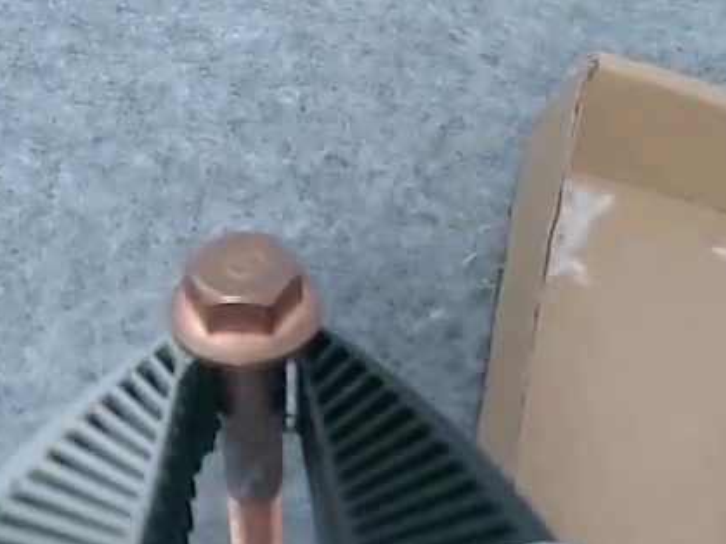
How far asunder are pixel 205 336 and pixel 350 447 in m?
0.027

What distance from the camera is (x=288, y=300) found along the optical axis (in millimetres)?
112

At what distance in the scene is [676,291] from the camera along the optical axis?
265mm

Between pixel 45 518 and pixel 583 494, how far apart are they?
184 millimetres

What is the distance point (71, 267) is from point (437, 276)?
0.376 feet

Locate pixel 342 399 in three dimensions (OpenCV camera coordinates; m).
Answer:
(-0.003, 0.017, 0.107)

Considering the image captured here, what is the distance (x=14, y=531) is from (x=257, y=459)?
0.175 feet

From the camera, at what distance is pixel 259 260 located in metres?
0.114

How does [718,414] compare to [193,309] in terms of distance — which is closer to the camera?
[193,309]

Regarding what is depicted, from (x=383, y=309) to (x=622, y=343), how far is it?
0.075 m

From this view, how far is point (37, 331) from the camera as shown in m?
0.214

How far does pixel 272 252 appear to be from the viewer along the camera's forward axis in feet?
0.380

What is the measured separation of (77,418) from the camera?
0.101 meters

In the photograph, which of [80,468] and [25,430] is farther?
[25,430]

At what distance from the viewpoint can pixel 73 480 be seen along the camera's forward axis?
90 mm

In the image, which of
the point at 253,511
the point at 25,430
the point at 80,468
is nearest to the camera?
the point at 80,468

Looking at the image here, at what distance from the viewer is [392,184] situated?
265 mm

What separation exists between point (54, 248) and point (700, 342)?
203 mm

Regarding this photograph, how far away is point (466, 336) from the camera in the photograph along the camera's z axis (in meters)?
0.255

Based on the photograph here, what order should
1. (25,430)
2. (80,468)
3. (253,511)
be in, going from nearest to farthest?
(80,468), (253,511), (25,430)

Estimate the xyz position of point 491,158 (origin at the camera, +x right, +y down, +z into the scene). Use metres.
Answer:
(0.045, -0.040, 0.280)

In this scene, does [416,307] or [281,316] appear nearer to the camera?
[281,316]

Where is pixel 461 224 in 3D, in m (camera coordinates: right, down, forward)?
(0.033, -0.016, 0.268)
